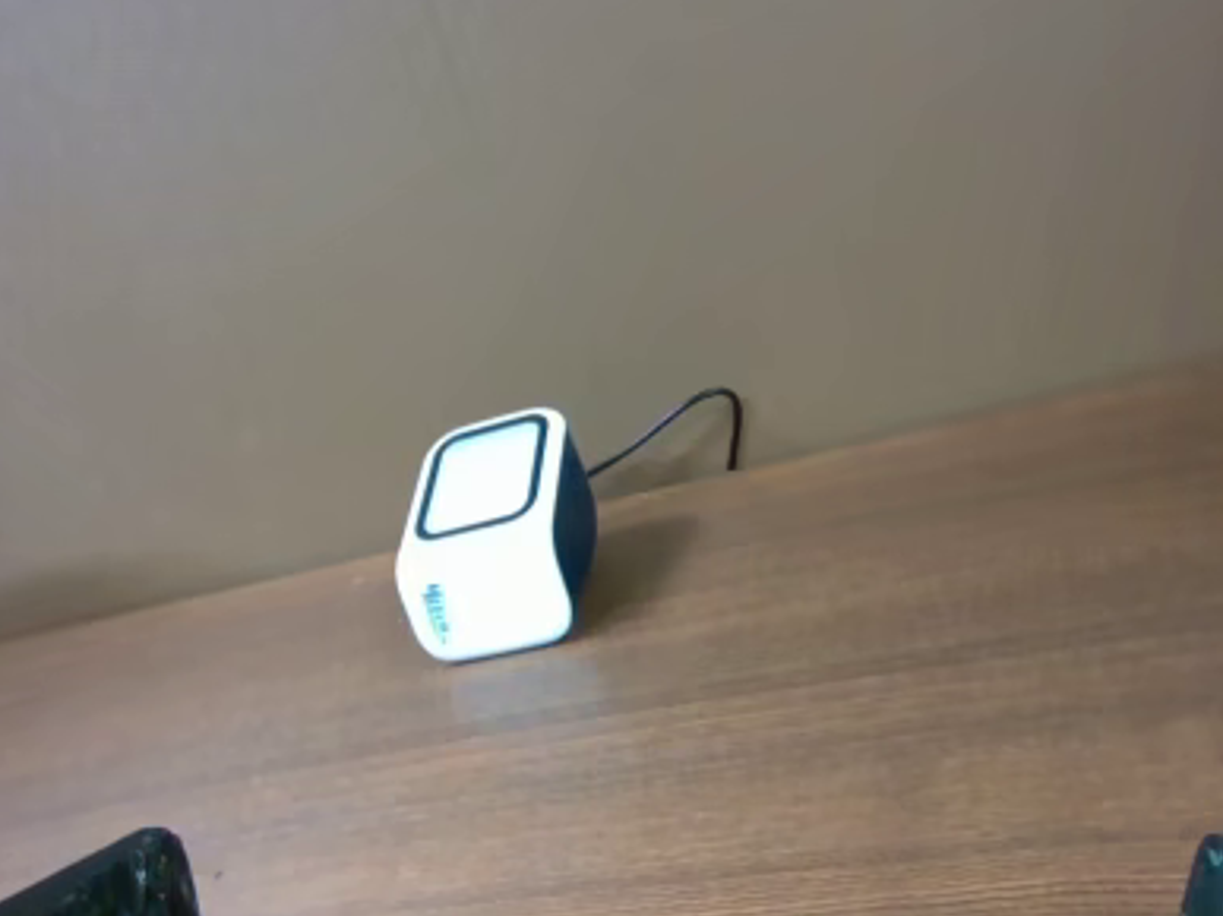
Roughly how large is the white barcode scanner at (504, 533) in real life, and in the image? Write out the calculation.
True size ≈ 10.6 cm
Edge pixels: (401, 554), (596, 515)
Size in pixels = √((596 - 401)² + (554 - 515)²) = 199 px
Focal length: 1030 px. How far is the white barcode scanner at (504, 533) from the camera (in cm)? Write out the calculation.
Depth = focal length · true size / size in pixels = 1030 · 10.6 / 199 = 54.9 cm
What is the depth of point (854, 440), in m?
0.637
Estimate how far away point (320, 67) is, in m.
0.576
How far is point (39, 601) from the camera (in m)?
0.801
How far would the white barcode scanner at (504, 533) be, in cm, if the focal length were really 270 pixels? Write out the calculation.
Depth = focal length · true size / size in pixels = 270 · 10.6 / 199 = 14.4 cm
